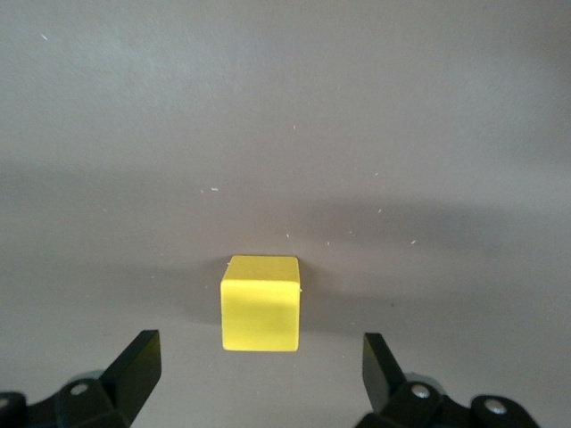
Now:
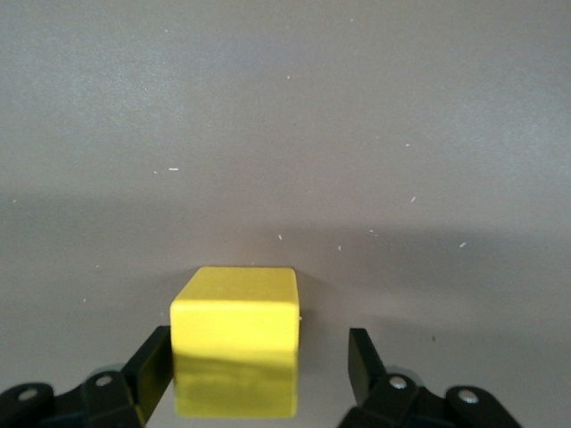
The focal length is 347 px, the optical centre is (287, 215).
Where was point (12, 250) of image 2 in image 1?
[102, 243]
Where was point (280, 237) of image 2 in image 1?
[288, 236]
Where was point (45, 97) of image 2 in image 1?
[123, 139]
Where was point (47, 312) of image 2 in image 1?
[127, 285]
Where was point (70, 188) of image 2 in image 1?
[141, 201]
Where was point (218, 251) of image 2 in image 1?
[244, 244]
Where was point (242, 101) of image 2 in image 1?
[261, 142]
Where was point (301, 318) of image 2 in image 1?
[301, 290]
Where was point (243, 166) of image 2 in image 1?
[262, 187]
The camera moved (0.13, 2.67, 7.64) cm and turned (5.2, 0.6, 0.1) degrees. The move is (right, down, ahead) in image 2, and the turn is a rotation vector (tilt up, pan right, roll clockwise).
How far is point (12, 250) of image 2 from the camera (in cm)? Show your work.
In image 1: (102, 243)
Lens distortion: small
Without the rotation = (102, 243) rotated by (-5.2, -0.6, -0.1) degrees = (95, 276)
Shift in x = 95 - 12 = 83 px
Pixels from centre = 95 - 287 = -192 px
Depth = (focal length * move right - pixels from centre * move ahead) / shift = (347 * 0.13 - (-192) * 7.64) / 83 = (45.11 - (-1466.88)) / 83 = 1511.99 / 83 = 18.2 cm
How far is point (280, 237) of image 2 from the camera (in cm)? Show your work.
In image 1: (288, 236)
Lens distortion: small
Without the rotation = (288, 236) rotated by (-5.2, -0.6, -0.1) degrees = (284, 268)
Shift in y = 268 - 237 = 31 px
Pixels from centre = 268 - 215 = 53 px
Depth = (focal length * move down - pixels from centre * move ahead) / shift = (347 * 2.67 - 53 * 7.64) / 31 = (926.49 - 404.92) / 31 = 521.57 / 31 = 16.8 cm
